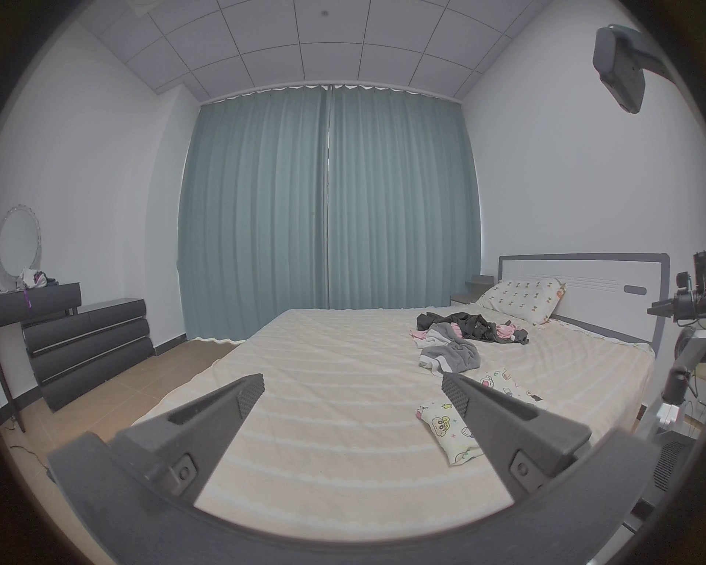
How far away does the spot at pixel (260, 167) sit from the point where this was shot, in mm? 1591 mm
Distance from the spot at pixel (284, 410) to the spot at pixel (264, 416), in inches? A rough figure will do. 2 in
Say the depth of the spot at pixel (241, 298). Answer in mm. 1676 mm
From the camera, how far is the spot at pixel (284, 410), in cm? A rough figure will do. 41 cm
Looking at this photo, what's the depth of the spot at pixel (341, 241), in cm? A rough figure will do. 173 cm
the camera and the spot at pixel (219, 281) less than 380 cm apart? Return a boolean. true
